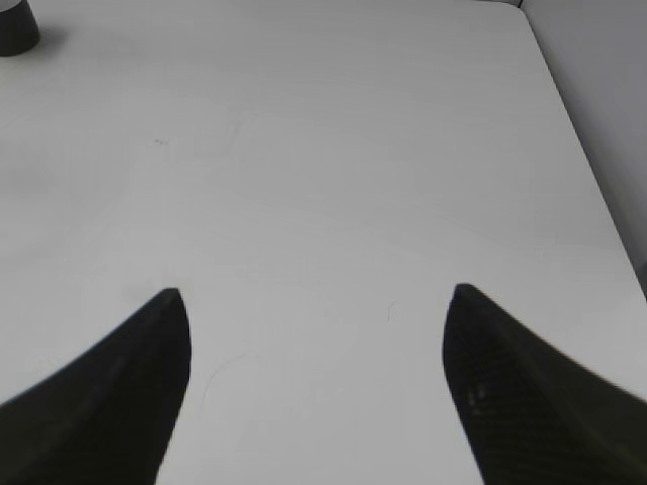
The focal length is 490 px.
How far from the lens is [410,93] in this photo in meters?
0.523

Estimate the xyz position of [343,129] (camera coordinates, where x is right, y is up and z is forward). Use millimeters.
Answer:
(17, 92, 482)

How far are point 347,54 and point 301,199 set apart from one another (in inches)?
8.56

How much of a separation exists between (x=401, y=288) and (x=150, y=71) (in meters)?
0.342

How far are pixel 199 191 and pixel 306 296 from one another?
0.135 meters

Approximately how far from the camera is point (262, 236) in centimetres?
40.0

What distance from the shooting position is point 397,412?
0.325m

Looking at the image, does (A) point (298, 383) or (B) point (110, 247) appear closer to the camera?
(A) point (298, 383)

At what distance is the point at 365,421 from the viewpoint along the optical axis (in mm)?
320

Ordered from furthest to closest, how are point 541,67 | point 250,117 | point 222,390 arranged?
point 541,67 → point 250,117 → point 222,390

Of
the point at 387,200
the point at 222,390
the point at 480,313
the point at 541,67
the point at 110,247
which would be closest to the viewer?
the point at 480,313

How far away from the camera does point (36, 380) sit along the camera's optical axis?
32.0 cm

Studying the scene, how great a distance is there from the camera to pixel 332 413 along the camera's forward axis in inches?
12.66

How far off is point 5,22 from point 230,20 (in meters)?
0.225

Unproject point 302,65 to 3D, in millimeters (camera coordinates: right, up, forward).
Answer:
(-25, 172, 538)

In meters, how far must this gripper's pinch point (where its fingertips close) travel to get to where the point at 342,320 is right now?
0.244

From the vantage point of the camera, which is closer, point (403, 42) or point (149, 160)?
point (149, 160)

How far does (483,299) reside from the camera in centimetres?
11.1

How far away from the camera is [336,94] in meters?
0.513

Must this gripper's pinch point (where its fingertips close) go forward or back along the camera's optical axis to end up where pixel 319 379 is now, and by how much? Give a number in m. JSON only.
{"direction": "forward", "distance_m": 0.213}

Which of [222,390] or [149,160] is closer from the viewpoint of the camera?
[222,390]

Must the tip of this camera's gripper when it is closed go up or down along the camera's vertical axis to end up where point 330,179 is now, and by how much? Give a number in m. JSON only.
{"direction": "up", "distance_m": 0.065}

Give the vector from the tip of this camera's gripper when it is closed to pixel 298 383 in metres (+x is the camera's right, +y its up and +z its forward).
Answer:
(-0.017, -0.081, 0.210)

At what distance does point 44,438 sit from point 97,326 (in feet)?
1.013

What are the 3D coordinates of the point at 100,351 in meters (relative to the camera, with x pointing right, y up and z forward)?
(-0.040, -0.023, 0.089)

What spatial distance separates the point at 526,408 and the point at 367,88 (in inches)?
18.64

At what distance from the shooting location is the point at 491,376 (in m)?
0.095
